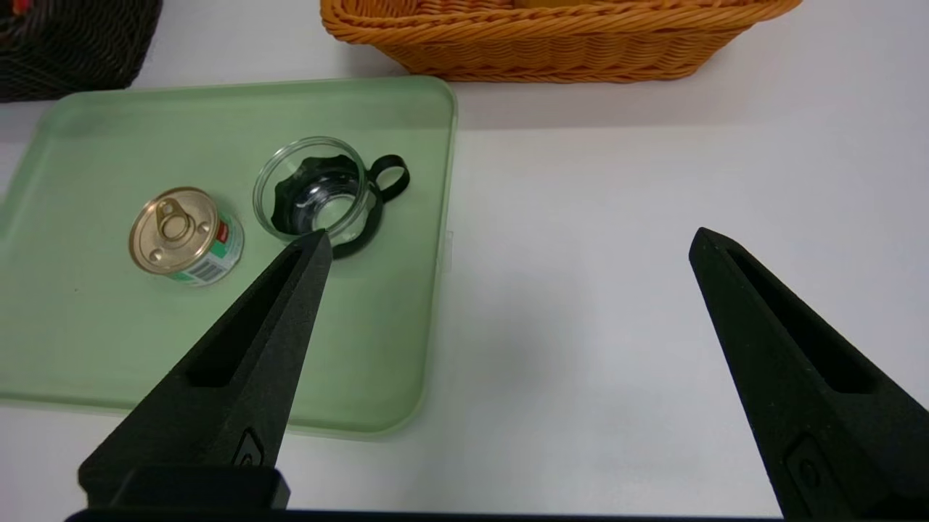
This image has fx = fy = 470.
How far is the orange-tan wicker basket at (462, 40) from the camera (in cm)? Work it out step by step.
Actual size ≈ 24.3 cm
Opposite edges: (344, 41), (729, 41)
Size in the image = 729 − 344 = 385 px
Distance = focal length × actual size ÷ size in the image = 470 × 24.3 ÷ 385 = 29.7 cm
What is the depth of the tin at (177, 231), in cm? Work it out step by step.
Actual size ≈ 7.4 cm
Opposite edges: (136, 218), (240, 252)
Size in the image = √((240 − 136)² + (252 − 218)²) = 109 px
Distance = focal length × actual size ÷ size in the image = 470 × 7.4 ÷ 109 = 31.9 cm
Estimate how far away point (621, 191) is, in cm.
32.1
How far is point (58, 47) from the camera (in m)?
0.362
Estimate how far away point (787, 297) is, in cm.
9.0
